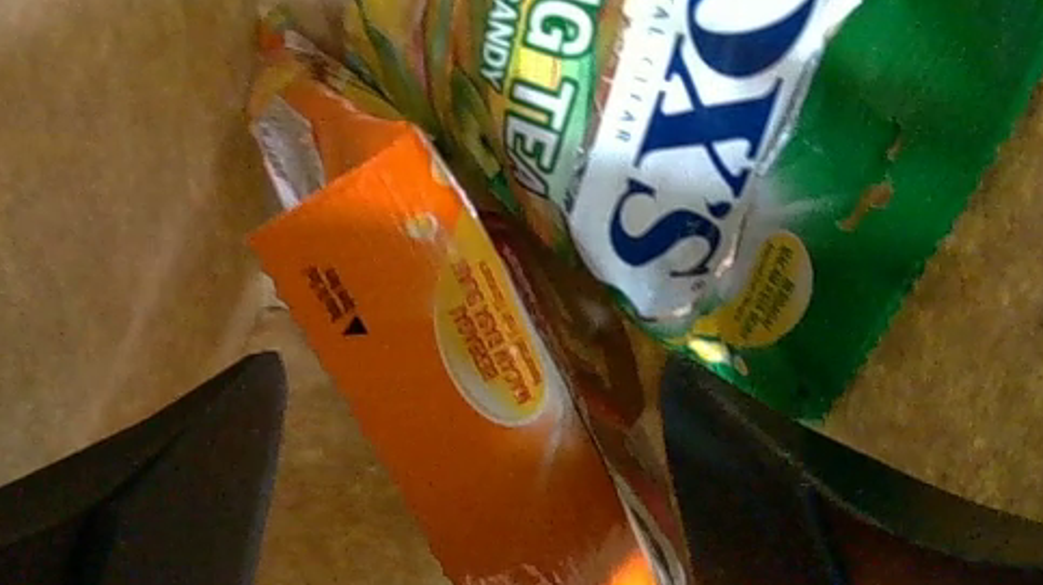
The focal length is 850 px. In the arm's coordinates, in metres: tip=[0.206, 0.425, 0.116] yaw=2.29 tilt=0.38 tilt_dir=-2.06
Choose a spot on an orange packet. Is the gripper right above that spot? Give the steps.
Orange packet: at (383, 260)
Going straight down, the gripper lands at: (467, 353)
Gap right in the image: about -0.011 m
Gap up in the image: about 0.025 m
Image right, in the arm's axes = (cos(yaw), sin(yaw)) = (cos(2.29), sin(2.29)) = (-0.659, 0.752)
Image up, in the arm's axes = (-sin(yaw), cos(yaw)) = (-0.752, -0.659)
Move = gap right * image right + gap up * image up = -0.011 * (-0.659, 0.752) + 0.025 * (-0.752, -0.659) = (-0.012, -0.025) m
Target = tip + move = (0.206, 0.425) + (-0.012, -0.025) = (0.194, 0.400) m
Distance to move = sqrt((-0.012)^2 + (-0.025)^2) = 0.028 m
Lined up (within 0.02 m)? 0.028 >= 0.02, so no
